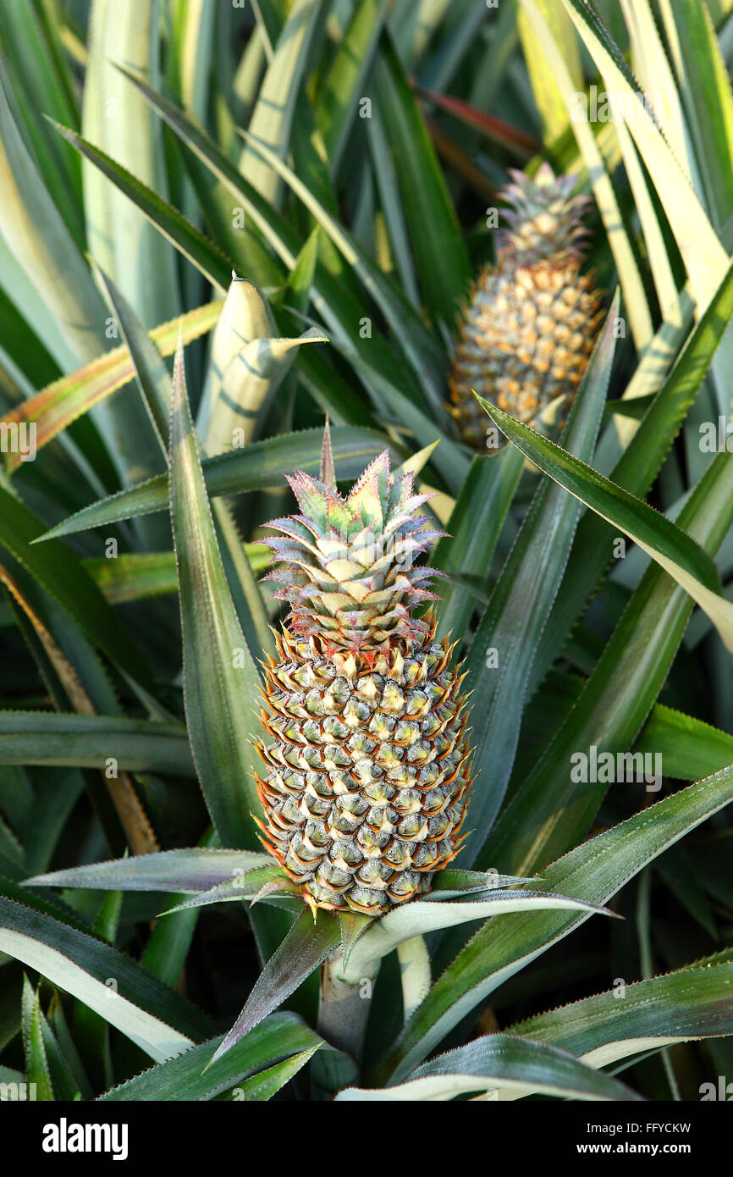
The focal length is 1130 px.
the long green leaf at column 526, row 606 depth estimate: 70 cm
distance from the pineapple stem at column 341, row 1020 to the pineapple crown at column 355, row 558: 28 cm
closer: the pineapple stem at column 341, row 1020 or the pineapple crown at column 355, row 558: the pineapple crown
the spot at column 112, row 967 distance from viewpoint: 64 cm
